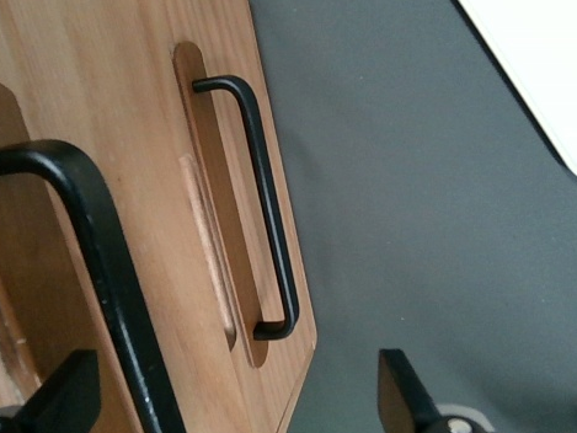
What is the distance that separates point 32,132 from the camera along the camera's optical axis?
0.505 feet

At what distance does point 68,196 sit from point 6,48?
6.2 cm

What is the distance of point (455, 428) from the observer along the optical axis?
98 millimetres

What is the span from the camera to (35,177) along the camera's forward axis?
148 mm

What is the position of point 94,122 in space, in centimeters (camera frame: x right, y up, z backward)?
(-7.8, 3.8, -18.5)

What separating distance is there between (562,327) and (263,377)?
0.252 m

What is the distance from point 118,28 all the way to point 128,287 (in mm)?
128

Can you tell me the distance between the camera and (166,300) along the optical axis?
0.225 meters

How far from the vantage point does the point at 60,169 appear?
0.127m

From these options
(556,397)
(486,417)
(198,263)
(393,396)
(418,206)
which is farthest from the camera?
(486,417)

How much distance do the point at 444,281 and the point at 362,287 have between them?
71mm

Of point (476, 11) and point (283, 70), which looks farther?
point (283, 70)

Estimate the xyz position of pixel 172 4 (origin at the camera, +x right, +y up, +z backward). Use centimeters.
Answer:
(-6.5, 11.9, -25.6)

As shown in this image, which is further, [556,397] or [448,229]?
[556,397]

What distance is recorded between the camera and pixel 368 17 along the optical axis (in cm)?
34.8

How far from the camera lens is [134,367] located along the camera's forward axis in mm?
143

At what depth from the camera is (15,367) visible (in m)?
0.140

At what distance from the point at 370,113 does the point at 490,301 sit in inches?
7.41

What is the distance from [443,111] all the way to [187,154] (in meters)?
0.206

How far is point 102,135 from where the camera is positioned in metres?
0.190

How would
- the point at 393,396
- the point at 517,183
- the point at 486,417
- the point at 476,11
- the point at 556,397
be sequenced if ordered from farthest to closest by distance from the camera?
1. the point at 486,417
2. the point at 556,397
3. the point at 517,183
4. the point at 476,11
5. the point at 393,396

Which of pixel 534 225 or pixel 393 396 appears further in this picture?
pixel 534 225

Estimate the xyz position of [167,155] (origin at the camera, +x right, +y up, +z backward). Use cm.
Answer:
(-6.1, 3.1, -23.7)
